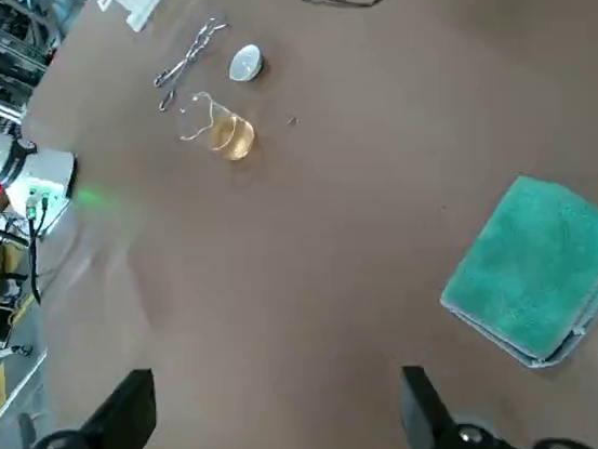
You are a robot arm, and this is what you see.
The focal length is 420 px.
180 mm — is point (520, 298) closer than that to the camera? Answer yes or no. No.
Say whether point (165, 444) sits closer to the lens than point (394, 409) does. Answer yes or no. No.
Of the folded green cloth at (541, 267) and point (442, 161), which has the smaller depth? folded green cloth at (541, 267)
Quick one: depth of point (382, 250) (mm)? 486
